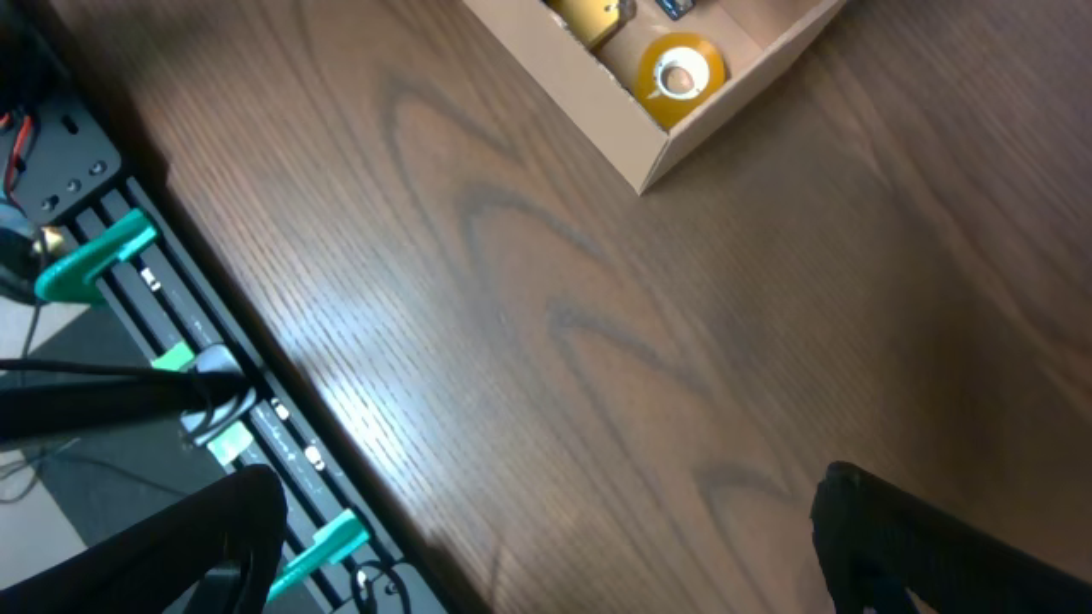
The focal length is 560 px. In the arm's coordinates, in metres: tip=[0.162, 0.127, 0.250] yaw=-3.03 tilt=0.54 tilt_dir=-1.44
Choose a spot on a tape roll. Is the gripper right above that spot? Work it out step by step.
Tape roll: at (685, 74)
Where the gripper would land: (547, 403)
Gap right in the picture ≈ 0.089 m
Gap up in the picture ≈ 0.212 m
Picture right, in the arm's axes = (cos(yaw), sin(yaw)) = (cos(-3.03), sin(-3.03)) = (-0.994, -0.111)
Picture up, in the arm's axes = (-sin(yaw), cos(yaw)) = (0.111, -0.994)
Move = gap right · picture right + gap up · picture up = 0.089 · (-0.994, -0.111) + 0.212 · (0.111, -0.994) = (-0.065, -0.221) m
New position = tip + move = (0.162, 0.127) + (-0.065, -0.221) = (0.097, -0.094) m
Length of the move = √((-0.065)² + (-0.221)²) = 0.230 m
Lined up (within 0.02 m)? 0.230 ≥ 0.02, so no
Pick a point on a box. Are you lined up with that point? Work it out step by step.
Box: at (760, 31)
Where the gripper would land: (547, 403)
Gap right in the picture ≈ 0.143 m
Gap up in the picture ≈ 0.249 m
Picture right, in the arm's axes = (cos(yaw), sin(yaw)) = (cos(-3.03), sin(-3.03)) = (-0.994, -0.111)
Picture up, in the arm's axes = (-sin(yaw), cos(yaw)) = (0.111, -0.994)
Move = gap right · picture right + gap up · picture up = 0.143 · (-0.994, -0.111) + 0.249 · (0.111, -0.994) = (-0.115, -0.263) m
New position = tip + move = (0.162, 0.127) + (-0.115, -0.263) = (0.047, -0.136) m
Length of the move = √((-0.115)² + (-0.263)²) = 0.287 m
Lined up (within 0.02 m)? 0.287 ≥ 0.02, so no
